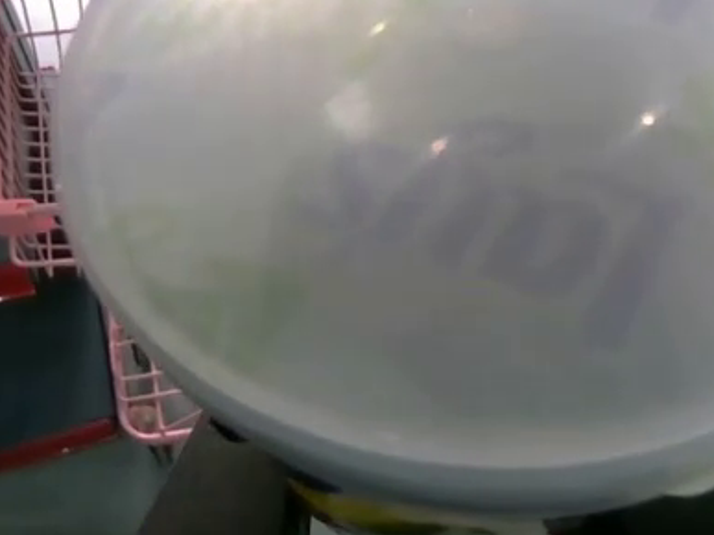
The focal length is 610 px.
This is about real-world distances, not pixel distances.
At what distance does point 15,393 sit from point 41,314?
0.138 metres

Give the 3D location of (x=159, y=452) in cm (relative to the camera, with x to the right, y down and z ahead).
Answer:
(-33.8, 31.8, 102.6)

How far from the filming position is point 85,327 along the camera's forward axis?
40.91 inches

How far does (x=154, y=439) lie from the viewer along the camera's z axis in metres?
0.959

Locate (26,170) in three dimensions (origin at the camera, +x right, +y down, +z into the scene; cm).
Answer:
(-31.5, -9.2, 58.1)

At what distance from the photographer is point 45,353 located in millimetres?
1007

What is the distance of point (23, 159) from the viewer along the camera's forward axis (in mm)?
572

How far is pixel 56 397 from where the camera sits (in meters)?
0.982

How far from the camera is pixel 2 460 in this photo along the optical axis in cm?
95.4

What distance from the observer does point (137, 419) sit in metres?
0.975

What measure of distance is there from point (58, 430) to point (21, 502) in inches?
5.75

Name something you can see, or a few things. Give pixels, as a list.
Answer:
- chip can [482,227]

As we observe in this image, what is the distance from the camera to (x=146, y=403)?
3.230 ft
